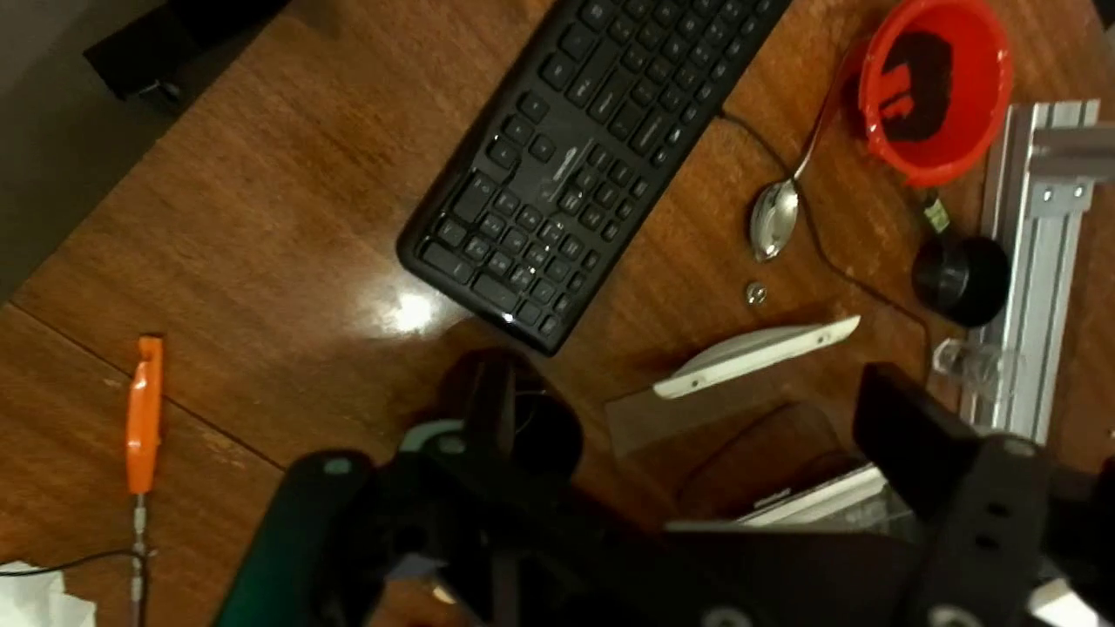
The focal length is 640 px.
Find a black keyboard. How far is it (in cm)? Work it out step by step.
Pixel: (621, 79)
Opposite edges: (508, 74), (668, 181)
Size in the image = √((668 − 508)² + (181 − 74)²) = 192 px
Physical size ≈ 13.7 cm
Depth = focal length × physical size / size in the image = 640 × 13.7 / 192 = 45.7 cm
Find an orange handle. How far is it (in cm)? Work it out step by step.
Pixel: (145, 399)
Opposite edges: (140, 494), (147, 336)
Size in the image = √((147 − 140)² + (494 − 336)²) = 158 px
Physical size ≈ 10.4 cm
Depth = focal length × physical size / size in the image = 640 × 10.4 / 158 = 42.1 cm
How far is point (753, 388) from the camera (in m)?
0.570
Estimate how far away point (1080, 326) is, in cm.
70.1
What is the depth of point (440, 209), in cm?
43.1
